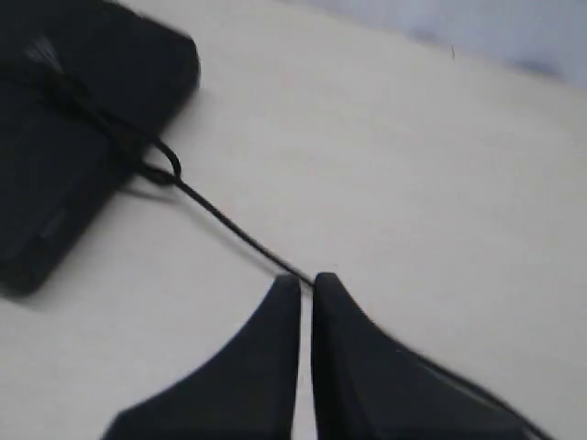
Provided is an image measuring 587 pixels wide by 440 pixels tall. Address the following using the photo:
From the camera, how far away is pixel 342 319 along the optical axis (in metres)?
0.090

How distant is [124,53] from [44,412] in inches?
12.02

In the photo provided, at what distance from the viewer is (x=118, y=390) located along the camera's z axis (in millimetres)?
334

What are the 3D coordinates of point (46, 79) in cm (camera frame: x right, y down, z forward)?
(-21.3, -10.7, 39.6)

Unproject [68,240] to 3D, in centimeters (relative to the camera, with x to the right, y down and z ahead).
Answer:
(-17.7, 3.0, 36.0)

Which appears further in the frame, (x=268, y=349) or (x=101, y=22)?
(x=101, y=22)

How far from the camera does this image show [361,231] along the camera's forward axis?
1.493ft

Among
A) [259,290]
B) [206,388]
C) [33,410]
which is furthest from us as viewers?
[259,290]

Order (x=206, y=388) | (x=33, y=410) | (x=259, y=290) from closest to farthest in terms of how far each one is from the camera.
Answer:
(x=206, y=388)
(x=33, y=410)
(x=259, y=290)

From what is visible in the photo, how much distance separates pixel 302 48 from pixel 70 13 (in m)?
0.274

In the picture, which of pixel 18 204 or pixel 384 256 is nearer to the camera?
pixel 18 204

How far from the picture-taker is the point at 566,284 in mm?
467

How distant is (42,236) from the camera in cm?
33.0

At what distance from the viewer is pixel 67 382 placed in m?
0.330

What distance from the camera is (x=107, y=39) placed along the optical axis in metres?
0.430

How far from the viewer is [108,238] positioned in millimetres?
399

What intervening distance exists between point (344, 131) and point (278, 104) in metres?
0.084

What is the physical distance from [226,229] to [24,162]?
0.563 ft

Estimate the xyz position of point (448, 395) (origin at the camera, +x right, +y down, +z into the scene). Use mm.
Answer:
(22, 27, 63)

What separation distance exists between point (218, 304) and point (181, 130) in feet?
0.647

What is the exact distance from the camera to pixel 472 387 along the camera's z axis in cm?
38.6

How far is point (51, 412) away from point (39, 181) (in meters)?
0.167

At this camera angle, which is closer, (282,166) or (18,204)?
(18,204)
